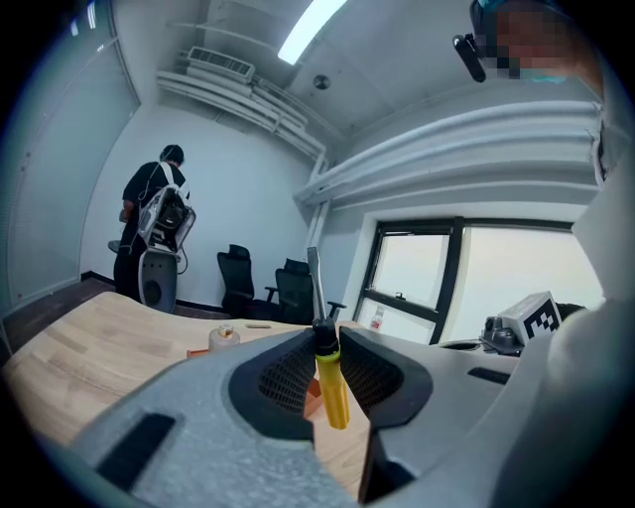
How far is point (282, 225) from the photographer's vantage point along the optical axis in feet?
7.239

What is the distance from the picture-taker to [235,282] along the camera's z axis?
1523 millimetres

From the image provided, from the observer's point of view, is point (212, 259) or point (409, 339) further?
point (212, 259)

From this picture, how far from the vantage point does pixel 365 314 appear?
1659mm

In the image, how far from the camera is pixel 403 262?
1476 millimetres

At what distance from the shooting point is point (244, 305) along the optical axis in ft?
4.456

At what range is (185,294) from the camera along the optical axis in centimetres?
151.5

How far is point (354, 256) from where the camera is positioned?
1.612 meters

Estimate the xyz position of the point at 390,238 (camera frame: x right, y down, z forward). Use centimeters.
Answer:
(81.6, -18.8, 167.5)

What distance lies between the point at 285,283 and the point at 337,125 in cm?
248.6

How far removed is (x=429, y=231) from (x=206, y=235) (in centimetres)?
253.3

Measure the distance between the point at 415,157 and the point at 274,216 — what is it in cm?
186.2

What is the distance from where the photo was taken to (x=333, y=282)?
175.2cm

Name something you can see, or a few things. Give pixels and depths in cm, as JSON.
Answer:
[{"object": "yellow-handled screwdriver", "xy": [328, 382], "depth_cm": 8.7}]

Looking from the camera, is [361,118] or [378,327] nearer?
[378,327]

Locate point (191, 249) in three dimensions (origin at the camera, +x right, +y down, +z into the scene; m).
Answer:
(-1.617, -0.063, 1.541)

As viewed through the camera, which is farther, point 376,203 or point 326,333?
point 376,203

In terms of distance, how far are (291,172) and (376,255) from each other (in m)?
1.805
